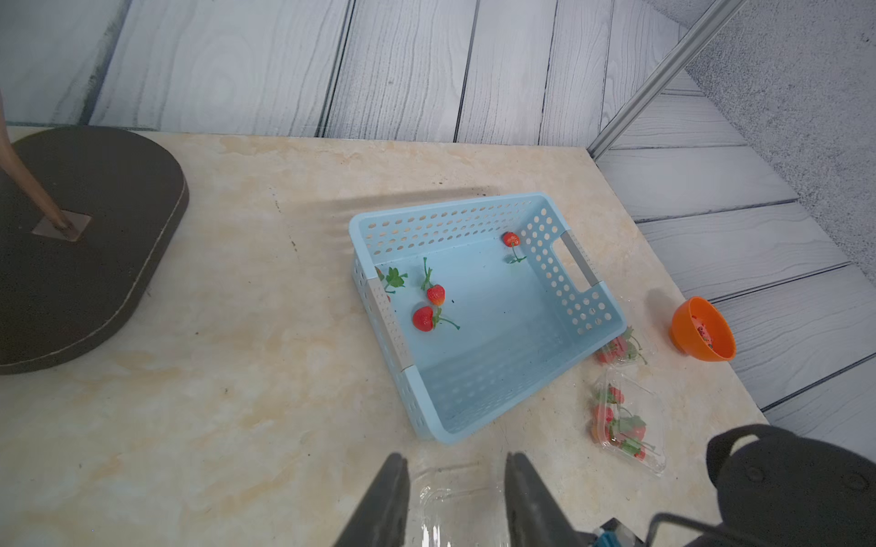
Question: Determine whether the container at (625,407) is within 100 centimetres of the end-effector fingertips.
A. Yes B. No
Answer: A

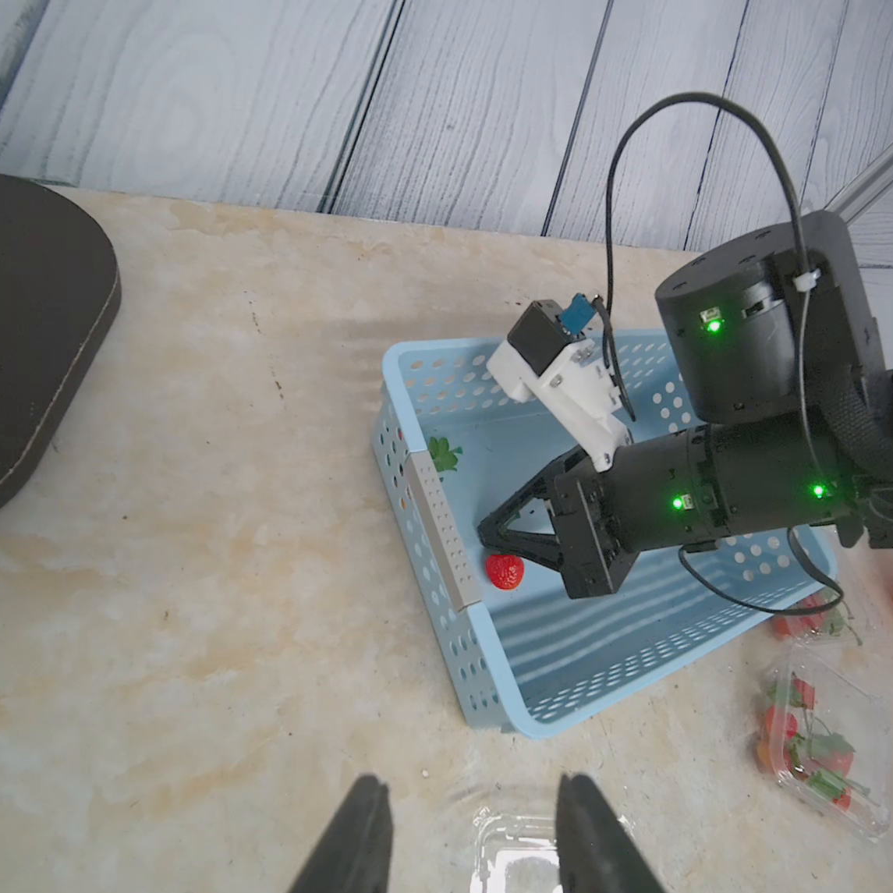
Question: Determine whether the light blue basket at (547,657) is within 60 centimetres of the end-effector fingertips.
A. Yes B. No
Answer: A

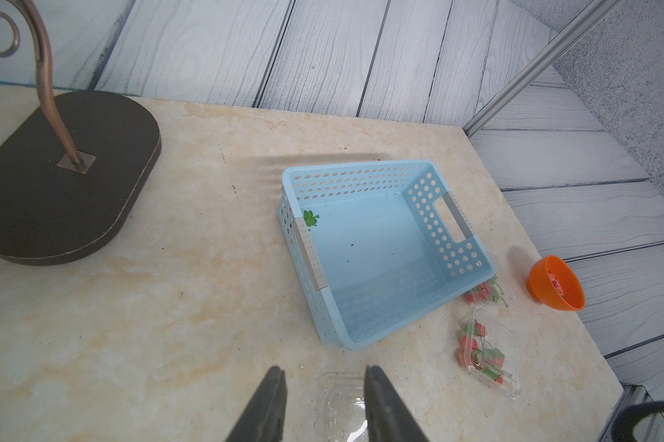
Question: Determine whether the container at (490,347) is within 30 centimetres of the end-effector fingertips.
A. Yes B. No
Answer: B

